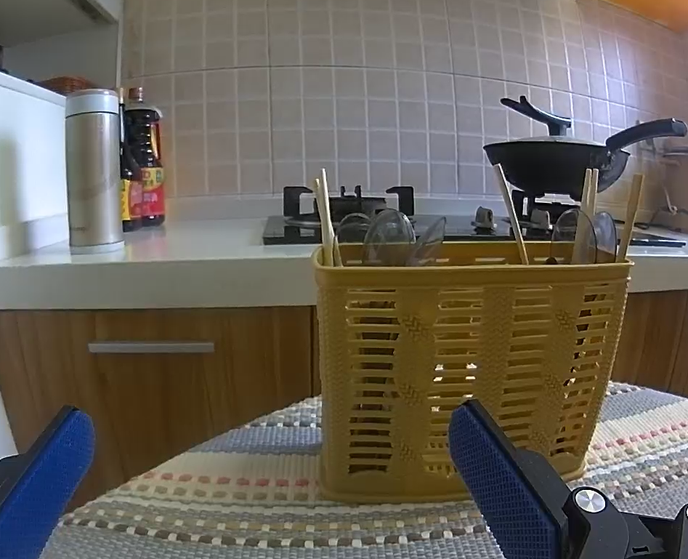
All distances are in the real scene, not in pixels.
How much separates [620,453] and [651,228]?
0.90 metres

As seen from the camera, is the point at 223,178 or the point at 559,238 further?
the point at 223,178

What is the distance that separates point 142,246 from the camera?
0.52 m

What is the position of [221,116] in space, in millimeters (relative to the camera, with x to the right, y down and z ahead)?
(-272, -376, 950)

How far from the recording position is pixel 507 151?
2.543 feet

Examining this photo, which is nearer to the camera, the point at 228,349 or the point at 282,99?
the point at 228,349

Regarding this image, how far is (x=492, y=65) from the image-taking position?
3.343ft

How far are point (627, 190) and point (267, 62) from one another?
1.08 meters

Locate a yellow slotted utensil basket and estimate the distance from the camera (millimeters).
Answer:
(471, 363), 226 millimeters

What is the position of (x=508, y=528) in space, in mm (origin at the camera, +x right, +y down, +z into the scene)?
(36, 50, 78)

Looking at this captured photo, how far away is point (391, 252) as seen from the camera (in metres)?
0.27

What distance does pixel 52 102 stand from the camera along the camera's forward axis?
0.57m

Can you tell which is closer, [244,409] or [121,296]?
[121,296]

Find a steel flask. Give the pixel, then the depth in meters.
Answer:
(91, 171), 0.455 meters

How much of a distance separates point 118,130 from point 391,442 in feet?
1.56

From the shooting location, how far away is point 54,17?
71.6 centimetres

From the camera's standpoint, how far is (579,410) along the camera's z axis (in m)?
0.24

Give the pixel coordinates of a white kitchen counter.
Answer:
(142,268)

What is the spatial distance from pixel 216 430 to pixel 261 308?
0.16 metres

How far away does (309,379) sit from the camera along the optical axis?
48.1 centimetres
